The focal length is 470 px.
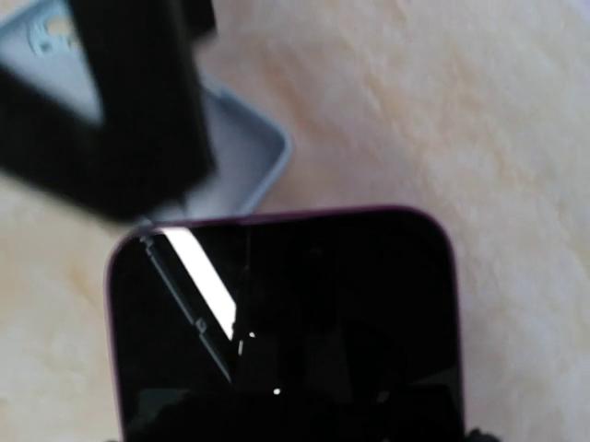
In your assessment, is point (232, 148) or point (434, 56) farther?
point (434, 56)

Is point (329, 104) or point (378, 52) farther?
point (378, 52)

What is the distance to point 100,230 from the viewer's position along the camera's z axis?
17.8 cm

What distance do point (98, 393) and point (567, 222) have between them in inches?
10.12

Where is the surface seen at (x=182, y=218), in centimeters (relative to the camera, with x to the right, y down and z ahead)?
(-4.4, -0.1, 18.9)

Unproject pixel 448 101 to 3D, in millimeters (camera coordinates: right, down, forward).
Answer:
(93, -70, 263)

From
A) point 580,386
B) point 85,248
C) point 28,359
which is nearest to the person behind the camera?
point 28,359

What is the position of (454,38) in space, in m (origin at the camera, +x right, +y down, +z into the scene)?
(0.110, -0.122, 0.293)

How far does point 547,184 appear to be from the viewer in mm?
259

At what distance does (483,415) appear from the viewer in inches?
7.43

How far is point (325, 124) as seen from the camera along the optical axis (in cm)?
23.1

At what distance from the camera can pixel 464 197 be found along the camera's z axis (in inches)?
9.29

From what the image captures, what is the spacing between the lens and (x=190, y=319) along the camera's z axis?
0.088 meters

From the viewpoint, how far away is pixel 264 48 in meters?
0.241

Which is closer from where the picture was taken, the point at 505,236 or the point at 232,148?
the point at 232,148

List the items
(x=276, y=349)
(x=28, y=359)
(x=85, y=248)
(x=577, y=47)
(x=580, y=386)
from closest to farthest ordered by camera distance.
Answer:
(x=276, y=349)
(x=28, y=359)
(x=85, y=248)
(x=580, y=386)
(x=577, y=47)

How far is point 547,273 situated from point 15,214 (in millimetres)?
255

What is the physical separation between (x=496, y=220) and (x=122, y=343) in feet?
0.679

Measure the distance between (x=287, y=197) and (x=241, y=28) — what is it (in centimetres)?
10.4

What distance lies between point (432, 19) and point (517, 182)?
4.96 inches

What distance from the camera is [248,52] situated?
0.237 meters

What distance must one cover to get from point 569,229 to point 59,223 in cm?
26.5

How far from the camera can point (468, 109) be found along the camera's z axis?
266 millimetres
